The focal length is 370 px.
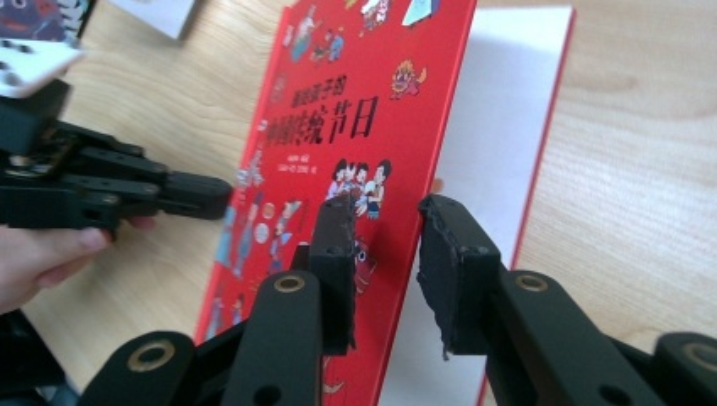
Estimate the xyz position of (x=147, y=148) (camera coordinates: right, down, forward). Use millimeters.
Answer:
(-174, -45, 303)

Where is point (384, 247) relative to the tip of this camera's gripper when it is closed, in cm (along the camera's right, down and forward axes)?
(-0.1, 0.7, 0.0)

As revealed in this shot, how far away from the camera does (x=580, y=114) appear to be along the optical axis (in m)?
0.17

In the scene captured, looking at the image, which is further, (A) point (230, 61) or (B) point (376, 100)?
(A) point (230, 61)

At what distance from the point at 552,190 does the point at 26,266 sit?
12.02 inches

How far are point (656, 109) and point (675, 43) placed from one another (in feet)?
0.10

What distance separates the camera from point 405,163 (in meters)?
0.12

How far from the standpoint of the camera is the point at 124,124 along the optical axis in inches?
12.69

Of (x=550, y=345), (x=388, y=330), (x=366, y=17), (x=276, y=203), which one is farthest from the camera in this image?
(x=276, y=203)

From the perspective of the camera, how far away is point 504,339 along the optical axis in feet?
0.23

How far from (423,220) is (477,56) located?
138 mm

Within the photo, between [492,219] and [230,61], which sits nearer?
[492,219]

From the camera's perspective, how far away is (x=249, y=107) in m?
0.26

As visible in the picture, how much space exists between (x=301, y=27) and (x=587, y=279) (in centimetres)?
20.9

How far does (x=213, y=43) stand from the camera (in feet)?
0.94

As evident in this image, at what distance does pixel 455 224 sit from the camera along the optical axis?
0.08 m

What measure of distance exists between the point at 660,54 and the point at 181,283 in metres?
0.31

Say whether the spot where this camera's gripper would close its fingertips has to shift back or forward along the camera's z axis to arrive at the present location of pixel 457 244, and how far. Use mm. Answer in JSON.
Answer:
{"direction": "back", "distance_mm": 37}

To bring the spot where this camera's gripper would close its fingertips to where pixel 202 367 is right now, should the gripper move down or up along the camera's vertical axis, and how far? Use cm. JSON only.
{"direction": "down", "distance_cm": 2.1}

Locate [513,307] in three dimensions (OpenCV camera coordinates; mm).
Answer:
(27, 18, 64)

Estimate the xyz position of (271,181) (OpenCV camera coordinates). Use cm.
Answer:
(-5.0, -1.2, 21.3)

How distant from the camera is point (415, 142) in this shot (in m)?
0.11

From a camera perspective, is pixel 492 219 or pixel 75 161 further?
pixel 75 161

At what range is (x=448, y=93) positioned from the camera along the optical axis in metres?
0.10

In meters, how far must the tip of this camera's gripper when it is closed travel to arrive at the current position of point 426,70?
0.05

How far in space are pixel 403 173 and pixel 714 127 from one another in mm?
139

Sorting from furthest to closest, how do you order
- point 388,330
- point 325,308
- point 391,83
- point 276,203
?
point 276,203
point 391,83
point 388,330
point 325,308
